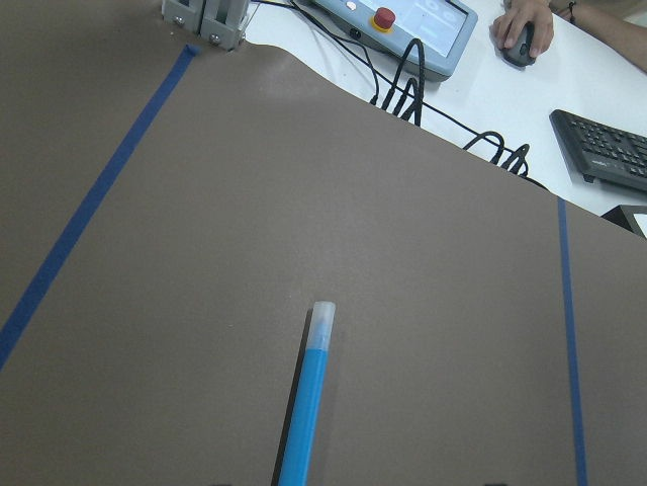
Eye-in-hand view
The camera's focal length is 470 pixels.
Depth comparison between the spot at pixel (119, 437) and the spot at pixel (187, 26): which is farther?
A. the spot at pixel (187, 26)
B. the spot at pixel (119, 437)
A. the spot at pixel (187, 26)
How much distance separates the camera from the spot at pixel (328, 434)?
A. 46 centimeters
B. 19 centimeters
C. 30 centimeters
C. 30 centimeters
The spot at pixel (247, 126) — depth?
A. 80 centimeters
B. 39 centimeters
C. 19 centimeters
B. 39 centimeters
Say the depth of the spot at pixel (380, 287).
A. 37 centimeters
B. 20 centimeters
A. 37 centimeters
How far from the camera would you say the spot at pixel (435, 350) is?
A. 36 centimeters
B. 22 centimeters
A. 36 centimeters
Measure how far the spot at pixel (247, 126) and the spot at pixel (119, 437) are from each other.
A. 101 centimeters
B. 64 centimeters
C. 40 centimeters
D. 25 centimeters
D. 25 centimeters
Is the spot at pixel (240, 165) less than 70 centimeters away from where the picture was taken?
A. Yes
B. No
A. Yes
